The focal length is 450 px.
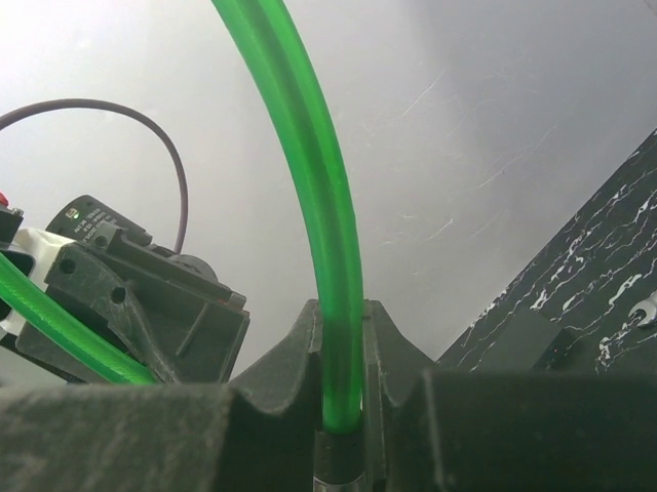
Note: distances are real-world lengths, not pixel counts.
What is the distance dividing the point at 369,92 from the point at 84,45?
1.484 ft

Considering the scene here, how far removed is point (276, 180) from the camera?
2.559 feet

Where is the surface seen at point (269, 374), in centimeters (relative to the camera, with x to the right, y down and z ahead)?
(-1.2, 2.6, 9.2)

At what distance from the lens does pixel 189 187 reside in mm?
788

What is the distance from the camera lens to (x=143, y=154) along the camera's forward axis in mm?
772

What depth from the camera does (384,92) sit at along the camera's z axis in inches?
28.53

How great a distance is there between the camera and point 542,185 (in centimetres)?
76.8

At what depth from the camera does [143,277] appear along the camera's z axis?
0.236 metres

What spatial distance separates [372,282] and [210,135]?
1.268ft

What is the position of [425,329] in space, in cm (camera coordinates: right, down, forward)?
(19.3, 16.6, 87.4)

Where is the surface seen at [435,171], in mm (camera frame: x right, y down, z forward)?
(187, -129, 766)

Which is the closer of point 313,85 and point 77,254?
point 313,85

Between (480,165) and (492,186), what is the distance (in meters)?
0.043

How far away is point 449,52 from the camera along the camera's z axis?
70.0cm

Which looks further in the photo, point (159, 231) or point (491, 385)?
point (159, 231)

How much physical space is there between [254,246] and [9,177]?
16.97 inches

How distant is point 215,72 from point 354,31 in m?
0.231

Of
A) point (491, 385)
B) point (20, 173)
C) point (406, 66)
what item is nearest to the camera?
point (491, 385)

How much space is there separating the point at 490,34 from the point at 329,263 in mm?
715

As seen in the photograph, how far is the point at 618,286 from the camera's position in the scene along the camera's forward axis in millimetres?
553

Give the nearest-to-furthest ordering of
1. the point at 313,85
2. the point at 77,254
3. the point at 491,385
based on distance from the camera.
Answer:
the point at 491,385 → the point at 313,85 → the point at 77,254

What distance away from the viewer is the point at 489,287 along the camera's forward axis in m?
0.835
